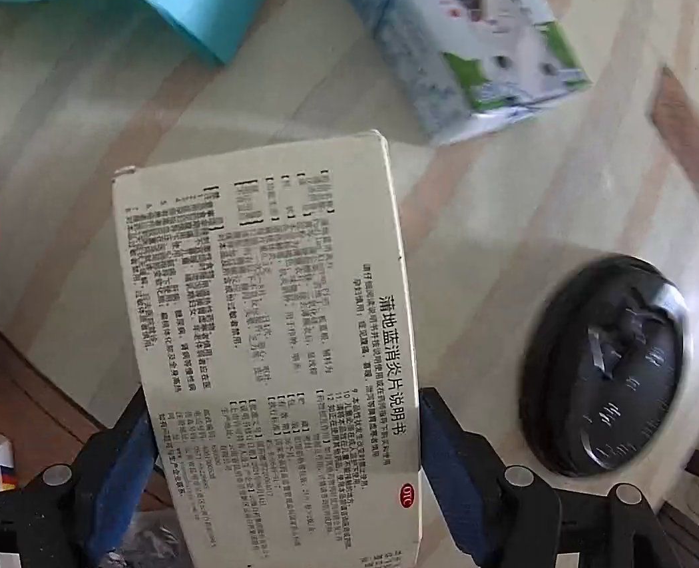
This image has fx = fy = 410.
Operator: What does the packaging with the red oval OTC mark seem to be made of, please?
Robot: Thin cardboard
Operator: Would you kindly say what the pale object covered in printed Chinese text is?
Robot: A medicine box
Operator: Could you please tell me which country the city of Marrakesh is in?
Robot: Marrakesh is in Morocco.
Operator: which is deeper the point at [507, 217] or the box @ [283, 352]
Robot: The point at [507, 217]
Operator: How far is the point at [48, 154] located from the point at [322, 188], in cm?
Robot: About 15.2 cm
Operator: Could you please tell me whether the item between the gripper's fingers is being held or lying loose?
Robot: It is being held between the gripper's fingers.
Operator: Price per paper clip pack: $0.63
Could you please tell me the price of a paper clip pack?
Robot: $0.63
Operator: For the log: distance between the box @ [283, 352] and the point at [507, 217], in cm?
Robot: About 13.7 cm
